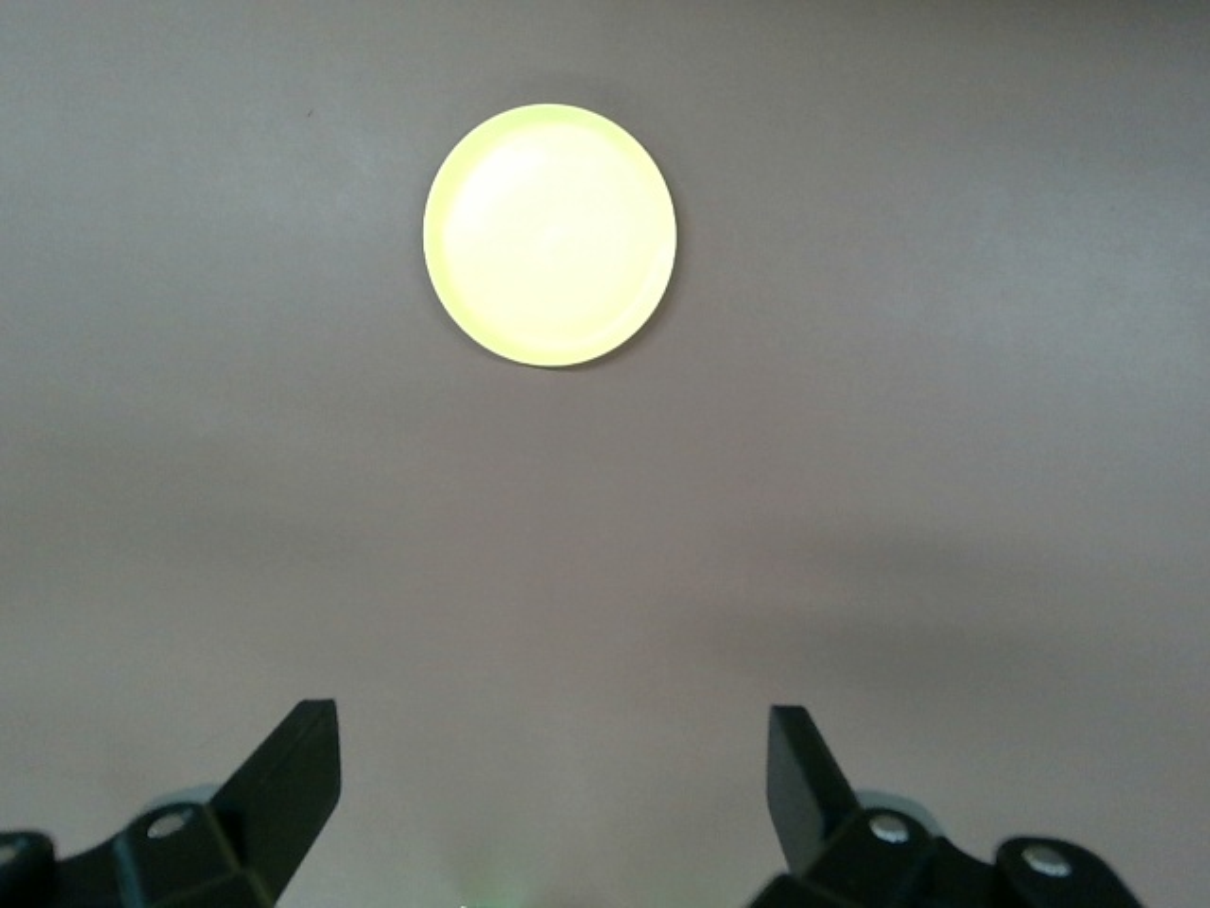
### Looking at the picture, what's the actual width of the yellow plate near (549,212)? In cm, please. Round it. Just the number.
19

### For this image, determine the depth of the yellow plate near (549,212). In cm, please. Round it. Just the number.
54

